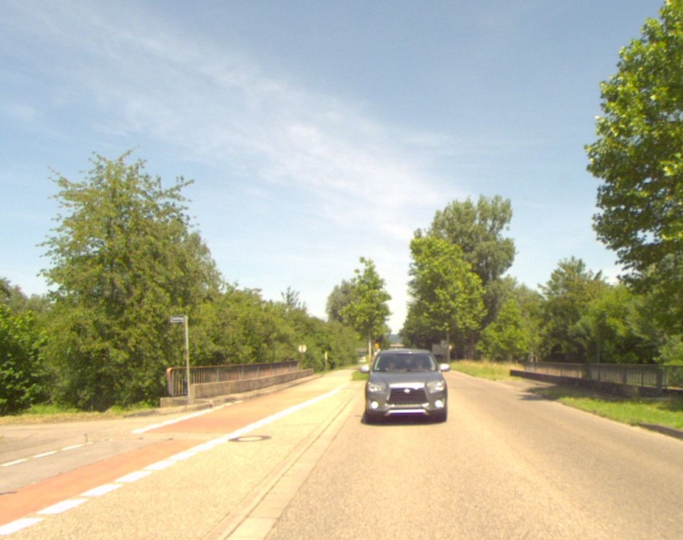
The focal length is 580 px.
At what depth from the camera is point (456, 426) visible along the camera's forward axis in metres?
12.5

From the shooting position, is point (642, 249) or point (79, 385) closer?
point (642, 249)

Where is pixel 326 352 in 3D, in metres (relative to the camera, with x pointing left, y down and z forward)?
(1.14, 8.22, 56.39)

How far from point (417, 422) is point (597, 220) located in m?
9.82

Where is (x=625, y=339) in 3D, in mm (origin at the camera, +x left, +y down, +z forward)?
(-21290, 5168, 40807)

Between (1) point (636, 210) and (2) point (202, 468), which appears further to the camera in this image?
(1) point (636, 210)

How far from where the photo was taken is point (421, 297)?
67664 millimetres

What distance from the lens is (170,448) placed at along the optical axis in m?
10.7

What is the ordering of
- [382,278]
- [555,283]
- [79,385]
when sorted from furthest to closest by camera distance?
[555,283]
[382,278]
[79,385]

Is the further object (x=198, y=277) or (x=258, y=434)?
(x=198, y=277)

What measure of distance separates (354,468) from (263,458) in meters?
1.78

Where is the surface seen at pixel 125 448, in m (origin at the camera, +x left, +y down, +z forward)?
(3.99, 3.41, 11.14)

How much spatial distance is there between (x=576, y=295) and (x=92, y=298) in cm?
6191

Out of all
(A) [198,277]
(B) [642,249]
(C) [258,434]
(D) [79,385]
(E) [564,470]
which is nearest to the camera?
(E) [564,470]

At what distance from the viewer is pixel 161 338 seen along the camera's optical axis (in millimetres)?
22319

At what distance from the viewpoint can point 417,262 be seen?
6833cm

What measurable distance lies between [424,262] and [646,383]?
48483 mm

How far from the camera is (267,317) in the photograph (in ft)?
107

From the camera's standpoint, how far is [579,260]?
7125 centimetres

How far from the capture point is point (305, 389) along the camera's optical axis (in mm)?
24159

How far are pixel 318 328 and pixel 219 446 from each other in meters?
46.9

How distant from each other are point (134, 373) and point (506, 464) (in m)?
16.2

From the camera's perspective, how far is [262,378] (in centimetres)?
2609
